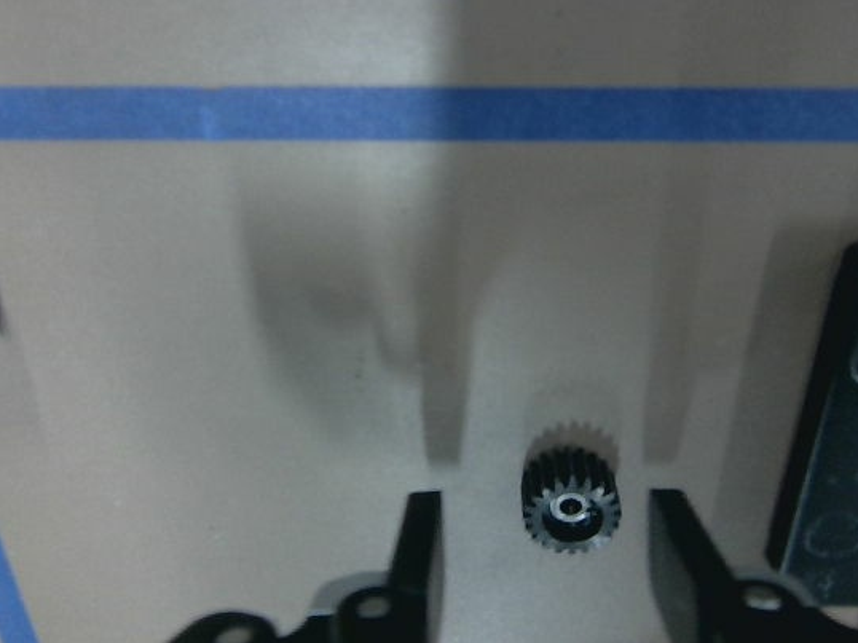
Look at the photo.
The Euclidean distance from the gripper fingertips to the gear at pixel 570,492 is 0.4 in.
